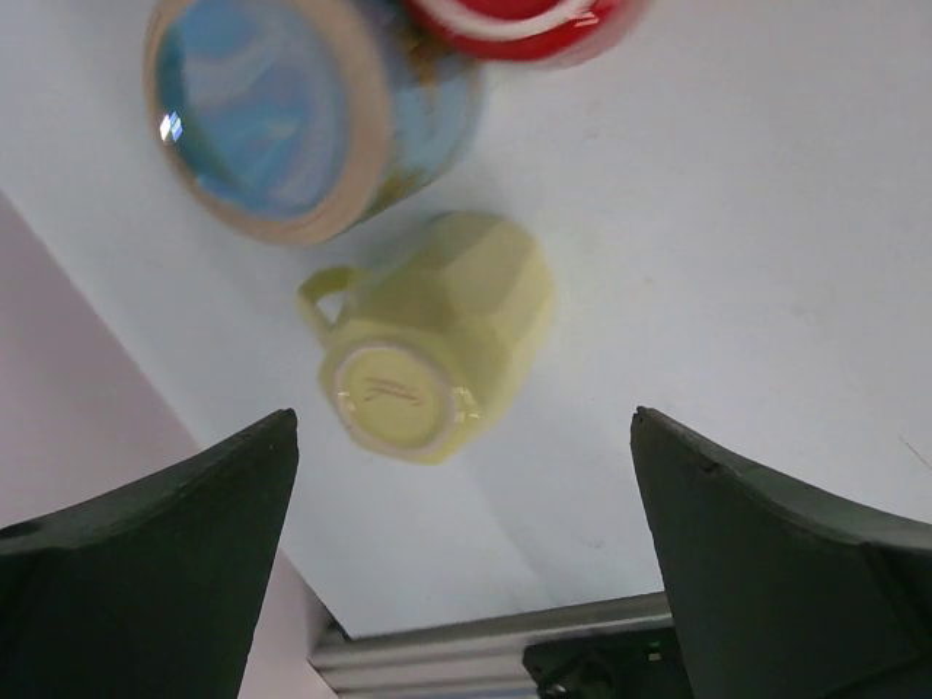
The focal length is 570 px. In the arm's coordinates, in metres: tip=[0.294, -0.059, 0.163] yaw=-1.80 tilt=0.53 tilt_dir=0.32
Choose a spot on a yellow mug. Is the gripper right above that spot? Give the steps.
Yellow mug: pixel (431, 342)
Spot straight below the gripper: (556, 263)
Error right in the picture ≈ -0.025 m
Error up in the picture ≈ 0.001 m
Picture right, in the arm's axes = (cos(yaw), sin(yaw)) = (cos(-1.80), sin(-1.80)) = (-0.227, -0.974)
Picture up, in the arm's axes = (-sin(yaw), cos(yaw)) = (0.974, -0.227)
Move = error right × picture right + error up × picture up = -0.025 × (-0.227, -0.974) + 0.001 × (0.974, -0.227) = (0.007, 0.024) m
Goal = tip + move = (0.294, -0.059) + (0.007, 0.024) = (0.301, -0.035) m
Distance to move = √(0.007² + 0.024²) = 0.025 m
Lined up (within 0.02 m)? 0.025 ≥ 0.02, so no
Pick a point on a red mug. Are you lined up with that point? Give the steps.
Red mug: pixel (564, 32)
Spot straight below the gripper: (556, 263)
Error right in the picture ≈ 0.011 m
Error up in the picture ≈ 0.094 m
Picture right, in the arm's axes = (cos(yaw), sin(yaw)) = (cos(-1.80), sin(-1.80)) = (-0.227, -0.974)
Picture up, in the arm's axes = (-sin(yaw), cos(yaw)) = (0.974, -0.227)
Move = error right × picture right + error up × picture up = 0.011 × (-0.227, -0.974) + 0.094 × (0.974, -0.227) = (0.089, -0.032) m
Goal = tip + move = (0.294, -0.059) + (0.089, -0.032) = (0.383, -0.091) m
Distance to move = √(0.089² + (-0.032)²) = 0.095 m
Lined up (within 0.02 m)? 0.095 ≥ 0.02, so no
